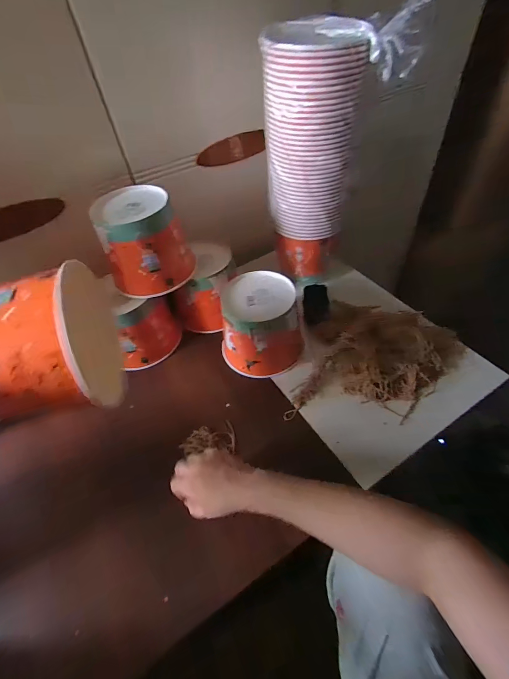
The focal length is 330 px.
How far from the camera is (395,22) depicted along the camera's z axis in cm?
41.8

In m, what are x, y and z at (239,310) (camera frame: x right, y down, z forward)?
(-0.025, -0.050, 0.563)

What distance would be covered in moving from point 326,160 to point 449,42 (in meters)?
0.683

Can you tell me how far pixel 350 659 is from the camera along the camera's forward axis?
38.8 centimetres

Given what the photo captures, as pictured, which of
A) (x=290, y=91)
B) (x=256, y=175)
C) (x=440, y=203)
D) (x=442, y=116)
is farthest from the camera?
(x=440, y=203)

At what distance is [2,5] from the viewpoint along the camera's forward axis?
2.064ft

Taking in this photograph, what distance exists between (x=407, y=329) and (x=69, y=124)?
863 mm

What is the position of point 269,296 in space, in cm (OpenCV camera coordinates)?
(2.6, -7.5, 57.9)

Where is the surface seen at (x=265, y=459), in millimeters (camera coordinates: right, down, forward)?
(17, 189, 520)

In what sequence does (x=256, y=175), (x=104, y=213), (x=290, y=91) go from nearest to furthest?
(x=290, y=91) < (x=104, y=213) < (x=256, y=175)

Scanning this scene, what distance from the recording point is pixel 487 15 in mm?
906

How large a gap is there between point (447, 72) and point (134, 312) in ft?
3.536

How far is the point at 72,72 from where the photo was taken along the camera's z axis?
0.722 metres

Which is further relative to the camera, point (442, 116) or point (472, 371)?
point (442, 116)

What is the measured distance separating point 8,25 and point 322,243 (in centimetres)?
74.7

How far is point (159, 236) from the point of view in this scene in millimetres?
550

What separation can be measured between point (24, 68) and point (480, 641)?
3.689 ft

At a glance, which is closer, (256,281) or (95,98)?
(256,281)

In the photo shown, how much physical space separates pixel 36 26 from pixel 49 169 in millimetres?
259

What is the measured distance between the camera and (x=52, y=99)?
0.727 m

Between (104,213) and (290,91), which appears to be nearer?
(290,91)

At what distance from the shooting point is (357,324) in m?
0.656

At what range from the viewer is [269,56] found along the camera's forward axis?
0.477m
